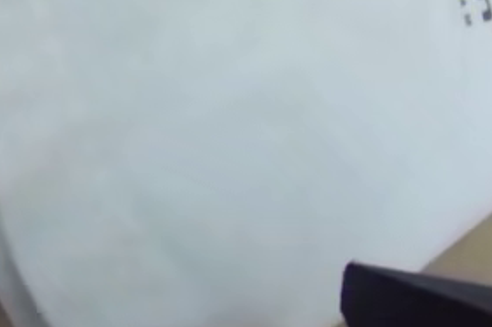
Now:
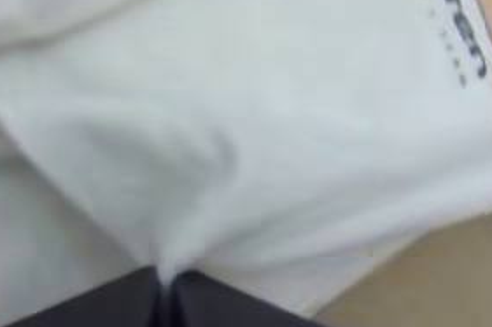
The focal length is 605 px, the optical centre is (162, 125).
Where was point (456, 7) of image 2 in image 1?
out of view
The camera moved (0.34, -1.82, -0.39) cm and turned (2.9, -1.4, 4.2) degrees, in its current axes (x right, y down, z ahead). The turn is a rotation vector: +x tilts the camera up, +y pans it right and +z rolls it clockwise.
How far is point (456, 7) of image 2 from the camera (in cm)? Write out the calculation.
Match in image 1: out of view, so can't triangulate
Estimated depth ≈ 19.0 cm
